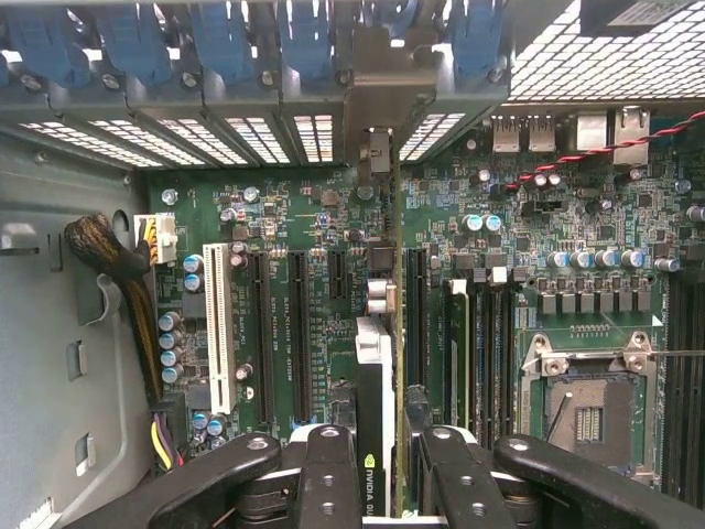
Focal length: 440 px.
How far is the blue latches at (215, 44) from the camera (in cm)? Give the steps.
True size ≈ 1.2 cm
Opposite edges: (196, 50), (246, 37)
Apparent size = sqrt((246 - 196)^2 + (50 - 37)^2) = 52 px
Depth = focal length * true size / apparent size = 440 * 1.2 / 52 = 10.2 cm
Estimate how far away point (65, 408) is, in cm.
16.1
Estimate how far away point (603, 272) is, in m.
0.23
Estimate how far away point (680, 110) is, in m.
0.20
